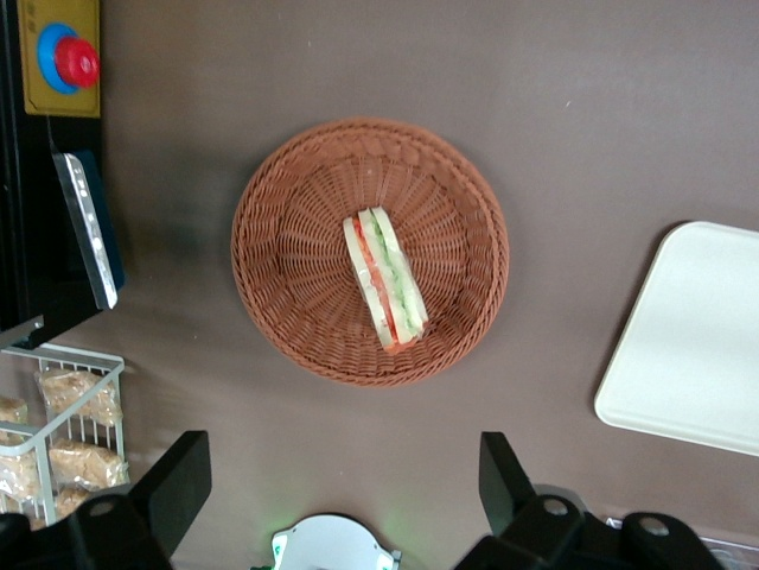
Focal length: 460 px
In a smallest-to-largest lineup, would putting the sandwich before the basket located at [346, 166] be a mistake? No.
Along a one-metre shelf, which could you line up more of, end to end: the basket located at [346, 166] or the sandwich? The sandwich.
